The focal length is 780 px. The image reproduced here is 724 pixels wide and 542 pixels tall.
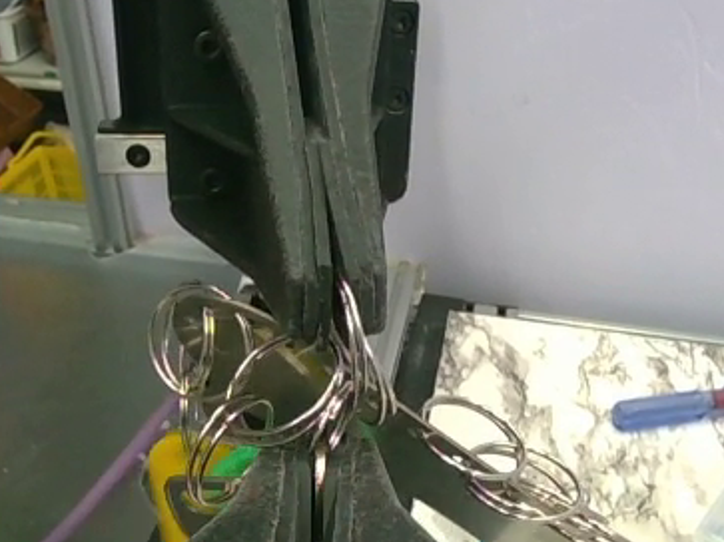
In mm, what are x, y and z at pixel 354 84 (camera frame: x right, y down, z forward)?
(-1, -33, 145)

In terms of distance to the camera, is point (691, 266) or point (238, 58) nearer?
point (238, 58)

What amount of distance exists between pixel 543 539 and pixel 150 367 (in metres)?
0.327

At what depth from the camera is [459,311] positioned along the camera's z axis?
713 mm

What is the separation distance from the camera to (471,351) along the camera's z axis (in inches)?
25.48

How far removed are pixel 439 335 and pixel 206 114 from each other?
1.675 ft

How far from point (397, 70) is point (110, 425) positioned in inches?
17.37

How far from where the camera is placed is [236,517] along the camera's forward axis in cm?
9.8

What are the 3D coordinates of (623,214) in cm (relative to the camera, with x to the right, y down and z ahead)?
(22.5, -4.8, 68.0)

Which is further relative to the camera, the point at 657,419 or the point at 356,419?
the point at 657,419

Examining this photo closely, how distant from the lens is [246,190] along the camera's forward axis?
0.590 ft

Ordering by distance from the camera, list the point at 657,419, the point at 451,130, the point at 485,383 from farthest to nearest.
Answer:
1. the point at 451,130
2. the point at 485,383
3. the point at 657,419

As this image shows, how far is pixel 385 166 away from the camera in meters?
0.203

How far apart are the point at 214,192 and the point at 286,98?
54 millimetres

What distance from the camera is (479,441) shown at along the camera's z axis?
563 mm

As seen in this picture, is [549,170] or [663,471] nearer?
[663,471]

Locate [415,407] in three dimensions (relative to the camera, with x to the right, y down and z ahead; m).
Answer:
(0.041, 0.104, 0.591)

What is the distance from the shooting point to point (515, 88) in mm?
643

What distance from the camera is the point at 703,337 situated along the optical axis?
693 millimetres

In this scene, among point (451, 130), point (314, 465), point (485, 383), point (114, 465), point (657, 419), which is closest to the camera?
point (314, 465)

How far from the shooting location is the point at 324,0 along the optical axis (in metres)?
0.151

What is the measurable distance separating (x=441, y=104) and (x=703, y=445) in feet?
1.105

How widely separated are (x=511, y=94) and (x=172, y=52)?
507mm
